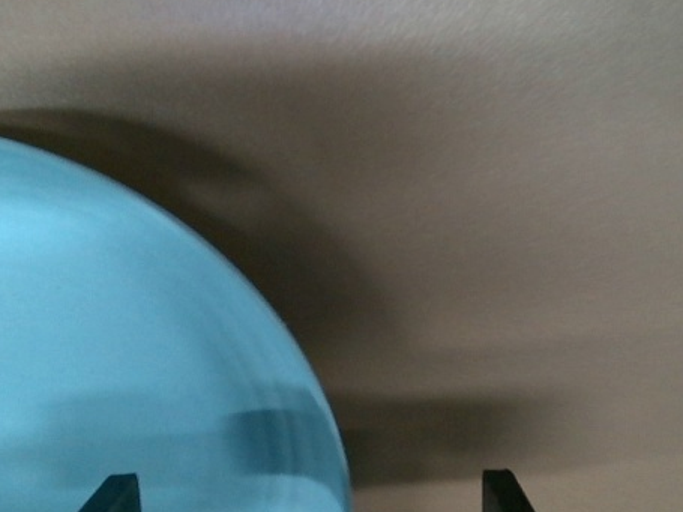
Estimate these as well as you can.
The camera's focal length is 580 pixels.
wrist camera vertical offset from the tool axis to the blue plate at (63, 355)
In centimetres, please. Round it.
4 centimetres up
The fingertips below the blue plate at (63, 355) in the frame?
yes
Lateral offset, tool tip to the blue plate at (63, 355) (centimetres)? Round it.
7 centimetres left
